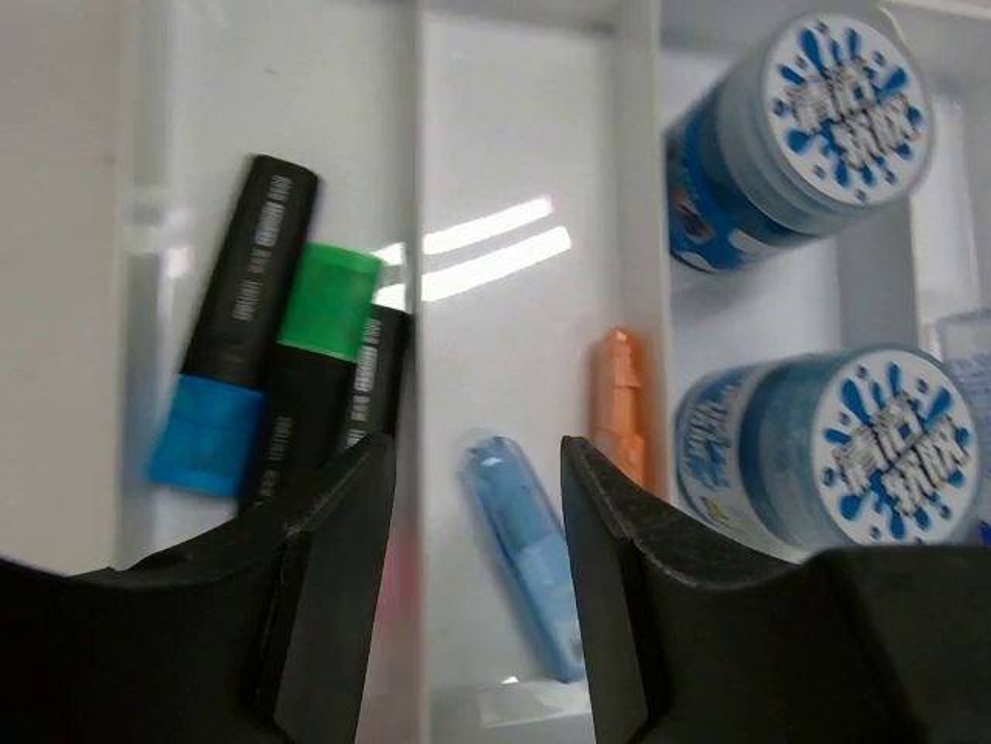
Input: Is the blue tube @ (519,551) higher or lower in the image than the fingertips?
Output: Lower
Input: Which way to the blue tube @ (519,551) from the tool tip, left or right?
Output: Right
